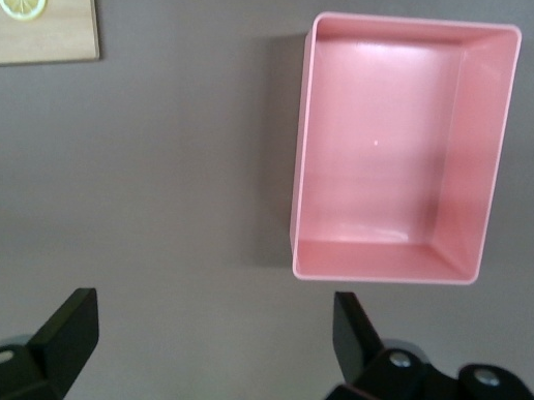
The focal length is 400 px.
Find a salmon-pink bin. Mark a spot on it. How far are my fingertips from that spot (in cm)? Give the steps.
Where the fingertips would meet: at (219, 299), depth ≈ 16.4 cm
Salmon-pink bin: at (405, 95), depth ≈ 56.0 cm
Forward = object depth - fingertip depth = 56.0 - 16.4 = 39.6 cm
Right of the fingertips ≈ 23.4 cm
Down from the fingertips ≈ -14.1 cm
Distance = sqrt(forward^2 + right^2 + down^2) = sqrt(39.6^2 + 23.4^2 + (-14.1)^2) = 48.1 cm
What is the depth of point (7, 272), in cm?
59.7
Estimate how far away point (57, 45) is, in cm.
52.7
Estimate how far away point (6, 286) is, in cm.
60.2
